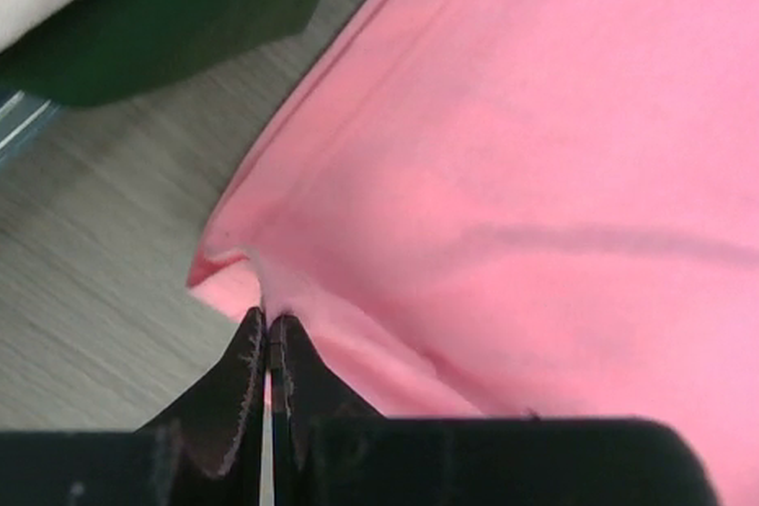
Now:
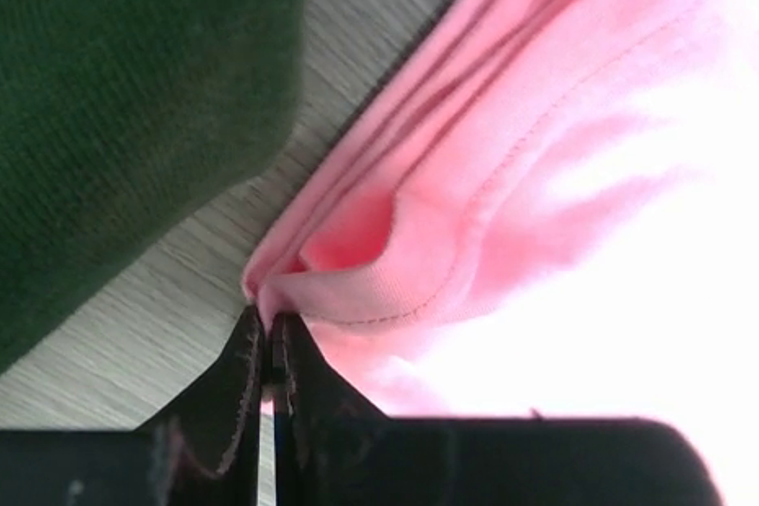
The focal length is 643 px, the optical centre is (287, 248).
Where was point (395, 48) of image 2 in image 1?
out of view
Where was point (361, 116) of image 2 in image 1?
out of view
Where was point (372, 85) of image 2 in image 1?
out of view
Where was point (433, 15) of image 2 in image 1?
out of view
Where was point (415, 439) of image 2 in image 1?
on the gripper
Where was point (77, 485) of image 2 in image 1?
on the gripper
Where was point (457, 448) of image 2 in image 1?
on the gripper
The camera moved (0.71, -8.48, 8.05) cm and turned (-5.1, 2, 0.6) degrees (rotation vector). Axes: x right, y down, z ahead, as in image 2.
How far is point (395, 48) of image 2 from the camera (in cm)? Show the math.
In image 1: out of view, so can't triangulate
Depth by eye: about 13.6 cm
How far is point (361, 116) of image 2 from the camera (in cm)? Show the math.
In image 1: out of view, so can't triangulate
Depth by eye: about 14.0 cm
